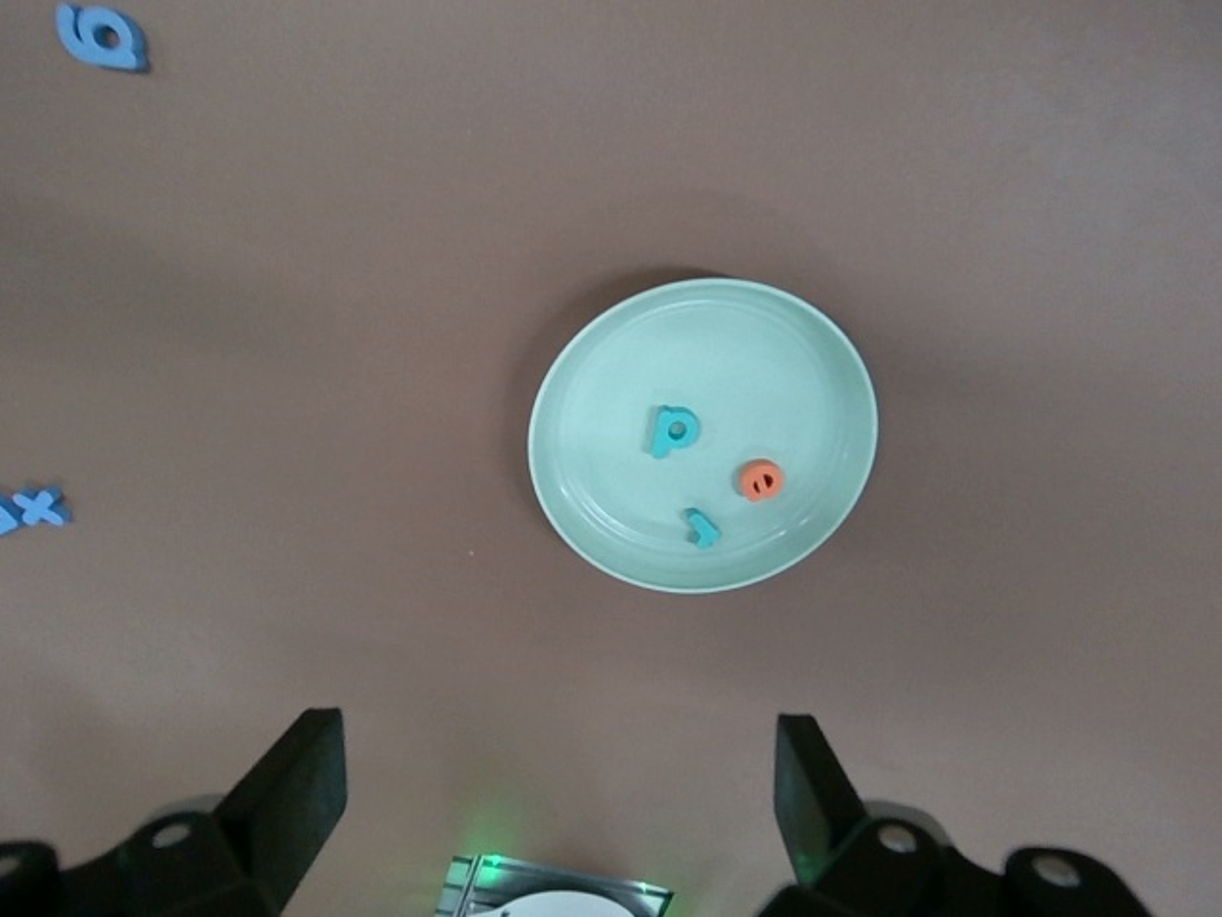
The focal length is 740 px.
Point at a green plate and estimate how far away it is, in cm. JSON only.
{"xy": [736, 352], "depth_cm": 41.5}
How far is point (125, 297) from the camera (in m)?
0.40
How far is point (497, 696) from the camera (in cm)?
53.8
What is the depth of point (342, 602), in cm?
49.7
